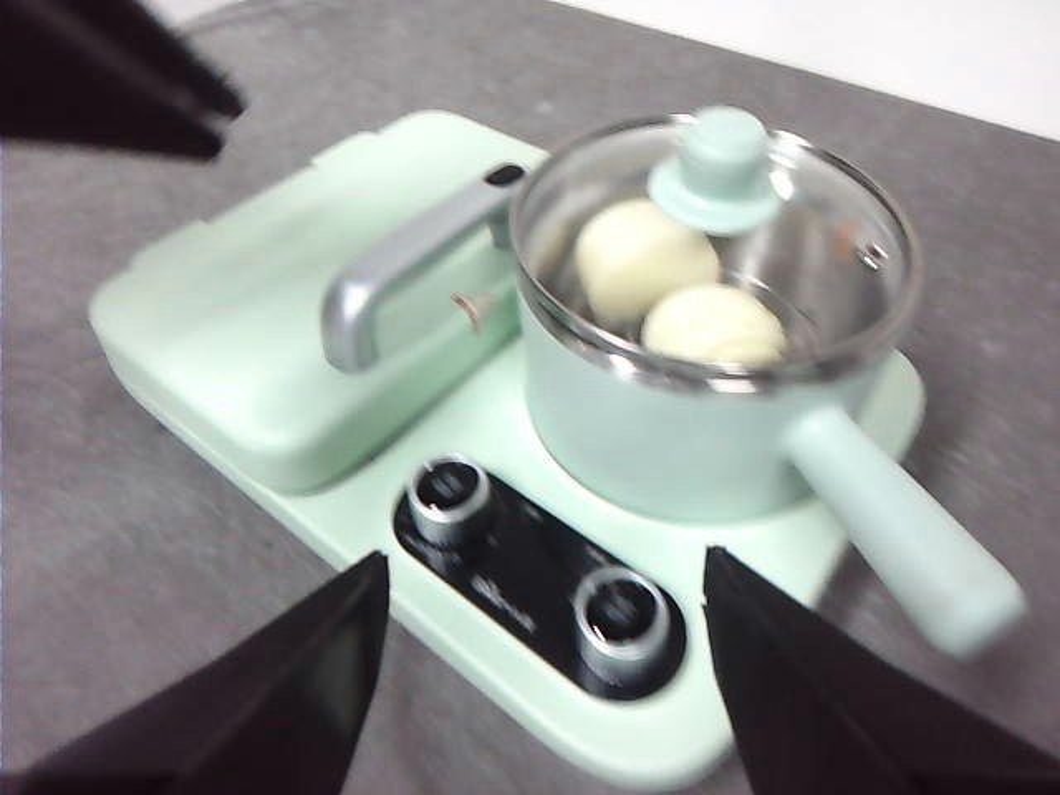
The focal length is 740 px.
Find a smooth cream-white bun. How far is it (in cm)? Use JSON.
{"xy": [708, 323], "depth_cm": 29.6}
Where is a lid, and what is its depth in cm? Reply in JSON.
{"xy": [797, 231], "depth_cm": 33.3}
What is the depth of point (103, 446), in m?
0.414
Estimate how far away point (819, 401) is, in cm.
26.0
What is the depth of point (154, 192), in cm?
58.7
